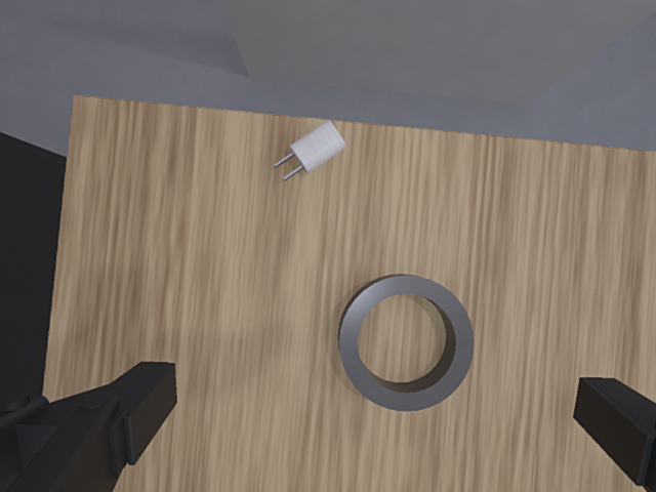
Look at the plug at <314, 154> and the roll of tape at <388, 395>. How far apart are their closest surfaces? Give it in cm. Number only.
10.2
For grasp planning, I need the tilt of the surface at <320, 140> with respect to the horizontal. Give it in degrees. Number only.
0
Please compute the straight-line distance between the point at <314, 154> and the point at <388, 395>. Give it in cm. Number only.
19.5
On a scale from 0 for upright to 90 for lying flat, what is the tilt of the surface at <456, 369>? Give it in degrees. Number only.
89
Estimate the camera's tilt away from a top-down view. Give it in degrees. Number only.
2
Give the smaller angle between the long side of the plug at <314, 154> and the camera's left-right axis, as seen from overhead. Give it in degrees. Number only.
35
